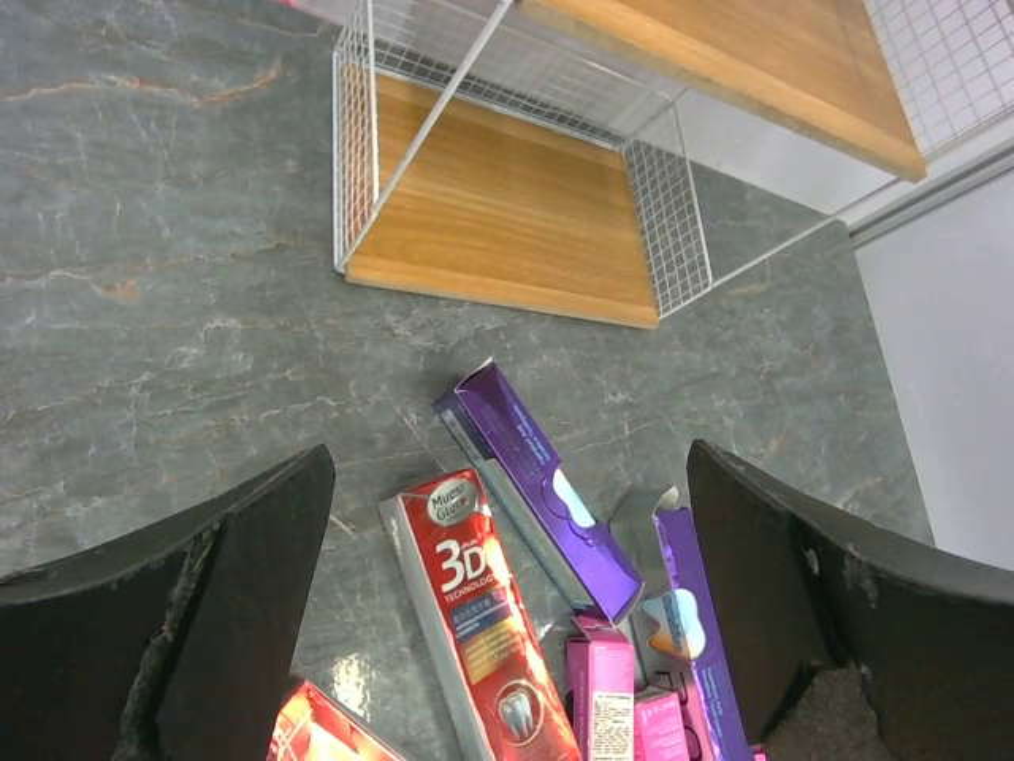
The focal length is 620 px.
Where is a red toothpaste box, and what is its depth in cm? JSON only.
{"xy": [509, 717], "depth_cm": 36.2}
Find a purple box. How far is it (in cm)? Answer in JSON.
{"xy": [484, 413], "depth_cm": 40.8}
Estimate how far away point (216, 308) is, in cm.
38.7
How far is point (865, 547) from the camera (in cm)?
8.4
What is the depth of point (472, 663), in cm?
36.0
